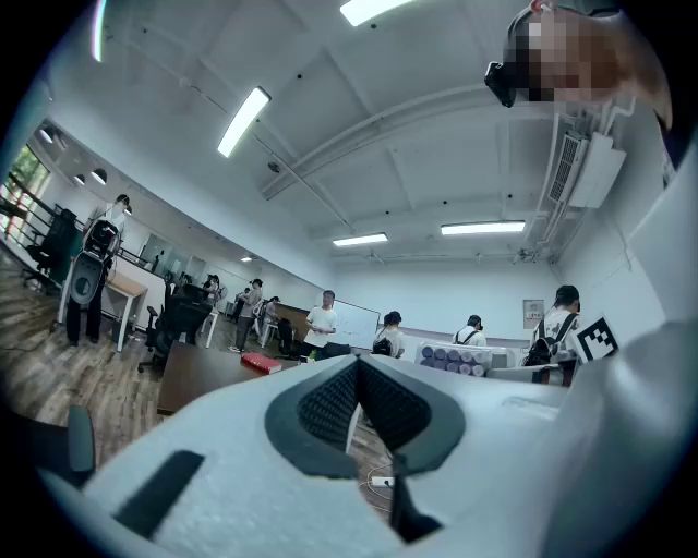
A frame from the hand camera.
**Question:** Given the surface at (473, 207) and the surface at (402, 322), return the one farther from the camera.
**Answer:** surface at (402, 322)

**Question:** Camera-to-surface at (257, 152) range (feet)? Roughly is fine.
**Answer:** 8

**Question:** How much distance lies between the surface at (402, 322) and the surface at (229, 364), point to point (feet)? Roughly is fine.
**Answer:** 11

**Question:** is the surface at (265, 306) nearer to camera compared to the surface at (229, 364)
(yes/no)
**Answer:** No.

